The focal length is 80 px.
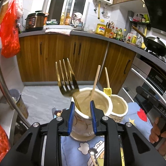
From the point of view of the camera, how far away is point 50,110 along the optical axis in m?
0.799

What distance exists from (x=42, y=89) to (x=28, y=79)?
260 millimetres

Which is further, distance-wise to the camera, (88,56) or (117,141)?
(88,56)

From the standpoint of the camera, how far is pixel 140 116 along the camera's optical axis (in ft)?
0.993

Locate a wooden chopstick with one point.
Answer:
[96, 81]

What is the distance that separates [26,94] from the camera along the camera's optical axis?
35.68 inches

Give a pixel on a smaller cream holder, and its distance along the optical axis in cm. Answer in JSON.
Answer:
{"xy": [119, 108], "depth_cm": 21.8}

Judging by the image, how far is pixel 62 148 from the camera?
0.166 metres

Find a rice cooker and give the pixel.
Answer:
(35, 21)

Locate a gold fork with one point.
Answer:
(67, 92)

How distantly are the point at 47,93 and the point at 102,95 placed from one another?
3.235 ft

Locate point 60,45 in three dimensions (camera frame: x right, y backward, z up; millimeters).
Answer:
(-260, -809, 436)

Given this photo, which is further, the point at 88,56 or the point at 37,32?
the point at 88,56

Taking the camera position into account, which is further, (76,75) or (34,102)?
(76,75)

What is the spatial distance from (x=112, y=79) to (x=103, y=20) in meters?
1.063

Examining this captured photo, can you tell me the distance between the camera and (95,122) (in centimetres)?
7.5

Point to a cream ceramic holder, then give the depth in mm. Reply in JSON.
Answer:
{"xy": [83, 122], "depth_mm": 136}

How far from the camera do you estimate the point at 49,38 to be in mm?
717

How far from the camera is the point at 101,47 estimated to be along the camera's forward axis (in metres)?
0.939

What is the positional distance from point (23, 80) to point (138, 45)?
1.875m

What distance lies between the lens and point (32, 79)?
0.973 m

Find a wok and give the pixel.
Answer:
(156,46)

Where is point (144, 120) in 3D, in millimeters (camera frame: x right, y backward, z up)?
(322, -279, -193)
